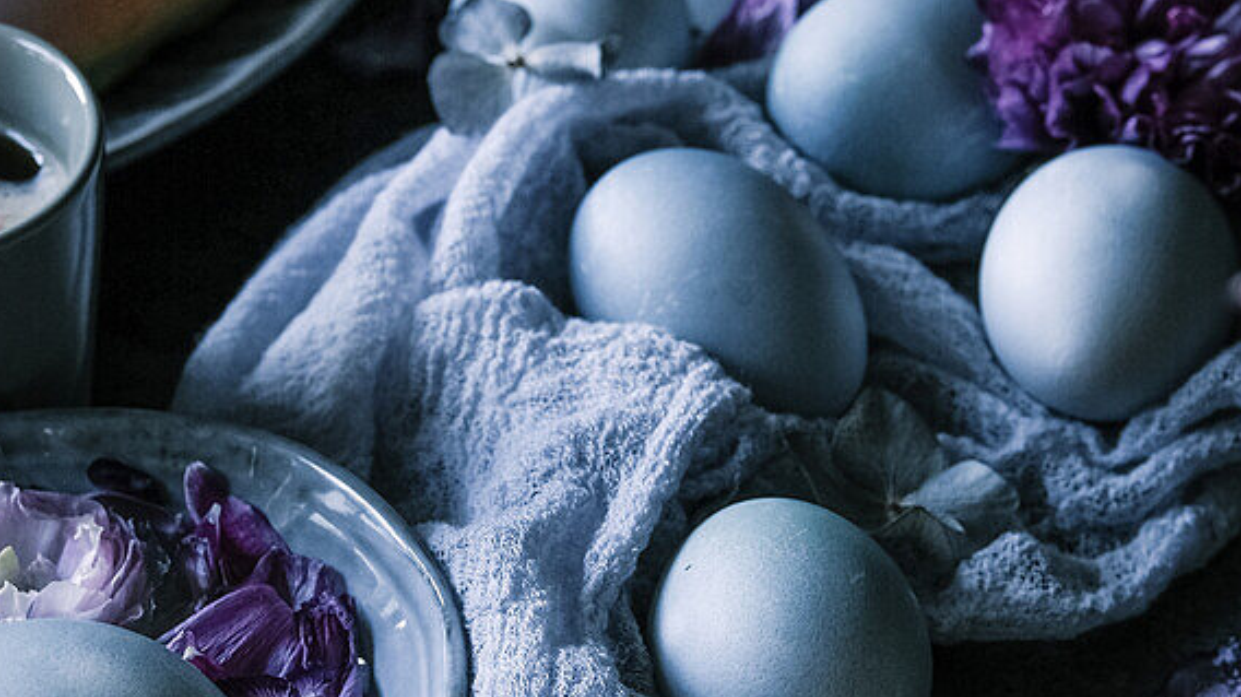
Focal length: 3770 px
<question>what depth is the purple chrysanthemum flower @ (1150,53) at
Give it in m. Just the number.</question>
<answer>0.638</answer>
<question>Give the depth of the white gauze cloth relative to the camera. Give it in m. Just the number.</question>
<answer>0.585</answer>
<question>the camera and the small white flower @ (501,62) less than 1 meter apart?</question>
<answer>Yes</answer>
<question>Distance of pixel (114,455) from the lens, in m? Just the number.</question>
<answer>0.588</answer>
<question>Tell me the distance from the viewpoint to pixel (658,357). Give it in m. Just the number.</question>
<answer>0.594</answer>
